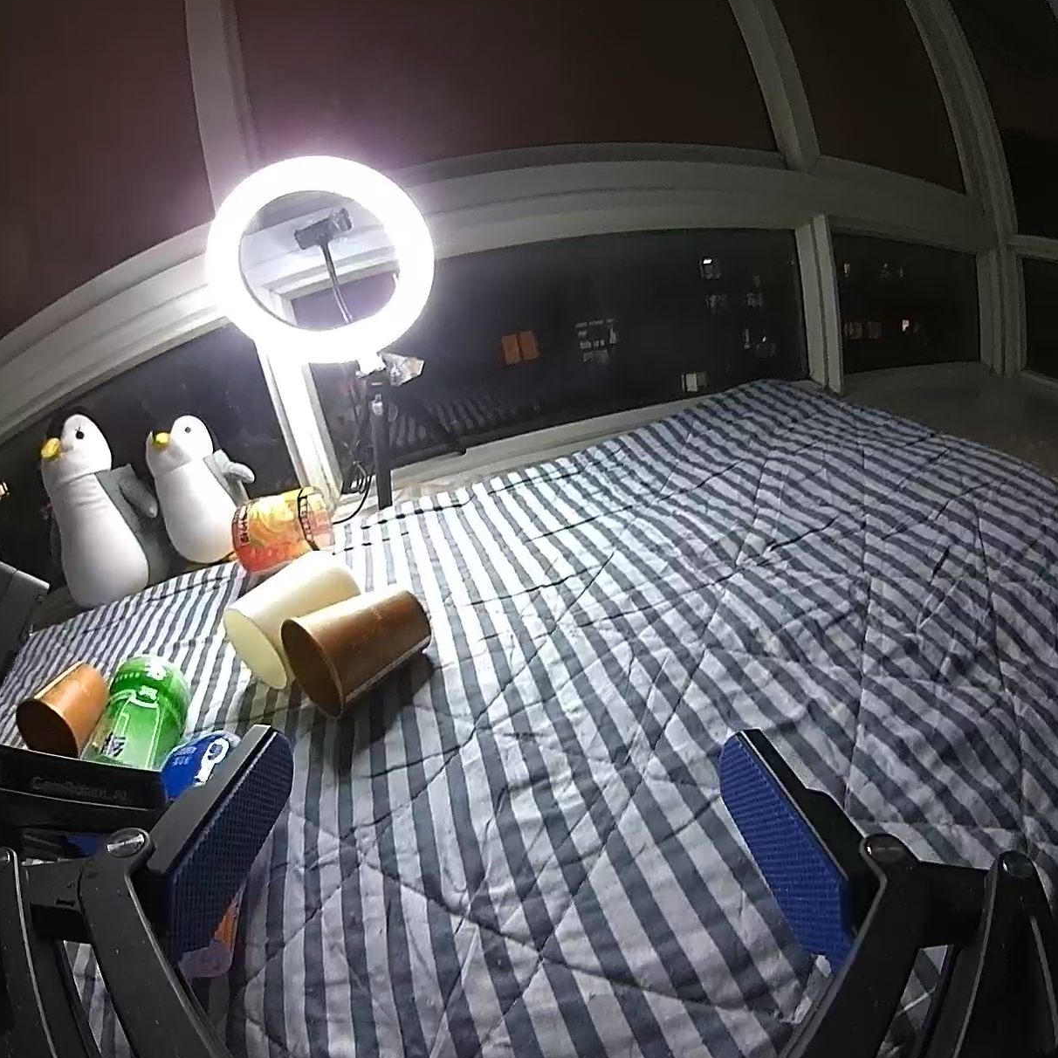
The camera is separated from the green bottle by 275 mm.
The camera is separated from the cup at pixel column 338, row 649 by 303 mm.
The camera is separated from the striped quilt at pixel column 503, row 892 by 204 mm.
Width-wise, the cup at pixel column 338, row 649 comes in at 55 mm.
